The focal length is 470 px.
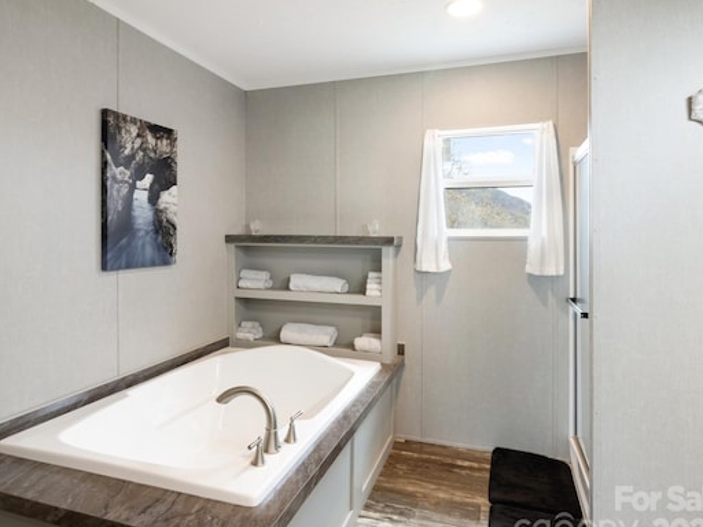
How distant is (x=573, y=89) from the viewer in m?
3.02

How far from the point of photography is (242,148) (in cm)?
361

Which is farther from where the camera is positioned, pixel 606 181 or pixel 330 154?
pixel 330 154

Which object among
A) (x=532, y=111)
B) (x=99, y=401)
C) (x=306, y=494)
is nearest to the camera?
(x=306, y=494)

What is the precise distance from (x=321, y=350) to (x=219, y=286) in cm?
87

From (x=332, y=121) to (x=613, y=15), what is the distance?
6.73 feet

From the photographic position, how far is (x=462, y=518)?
244cm

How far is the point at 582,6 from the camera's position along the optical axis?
8.05 ft

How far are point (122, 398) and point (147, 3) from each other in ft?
6.36

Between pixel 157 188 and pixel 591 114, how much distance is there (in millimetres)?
2130

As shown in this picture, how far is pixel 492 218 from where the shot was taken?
3.22m

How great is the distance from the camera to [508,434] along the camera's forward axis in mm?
3179

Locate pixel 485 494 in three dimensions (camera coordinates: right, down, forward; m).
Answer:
(0.74, 1.29, 2.68)

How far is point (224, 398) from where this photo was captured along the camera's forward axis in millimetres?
1655

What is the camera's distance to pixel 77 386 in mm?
2131

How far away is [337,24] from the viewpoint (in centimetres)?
257

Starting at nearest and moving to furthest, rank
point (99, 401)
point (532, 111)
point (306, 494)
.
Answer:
point (306, 494)
point (99, 401)
point (532, 111)

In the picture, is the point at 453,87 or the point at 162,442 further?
the point at 453,87

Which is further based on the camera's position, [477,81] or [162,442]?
[477,81]

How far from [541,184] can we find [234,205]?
6.89 feet

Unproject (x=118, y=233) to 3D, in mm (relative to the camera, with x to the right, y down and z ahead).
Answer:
(-1195, -151, 2345)

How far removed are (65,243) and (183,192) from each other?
0.93 meters

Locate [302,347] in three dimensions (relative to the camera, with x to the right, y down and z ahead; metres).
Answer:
(-0.33, 0.56, 3.11)
